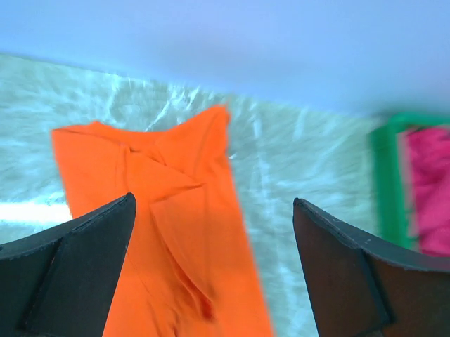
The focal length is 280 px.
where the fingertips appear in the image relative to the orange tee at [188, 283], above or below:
above
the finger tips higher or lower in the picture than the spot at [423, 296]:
higher
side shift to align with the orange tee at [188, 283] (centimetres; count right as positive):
-3.6
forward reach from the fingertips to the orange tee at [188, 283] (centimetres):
2.0
